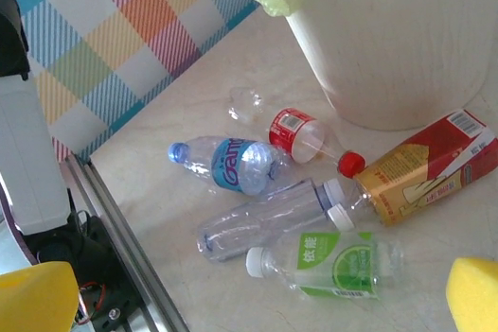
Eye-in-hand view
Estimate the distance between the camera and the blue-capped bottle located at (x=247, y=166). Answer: 463 millimetres.
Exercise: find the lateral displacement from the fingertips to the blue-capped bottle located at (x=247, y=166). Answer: Left: 12 millimetres.
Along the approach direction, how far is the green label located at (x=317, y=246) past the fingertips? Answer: 220 millimetres.
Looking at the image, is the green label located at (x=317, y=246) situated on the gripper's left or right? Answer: Right.
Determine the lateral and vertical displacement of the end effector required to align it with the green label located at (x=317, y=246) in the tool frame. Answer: Right: 60 millimetres; down: 189 millimetres.
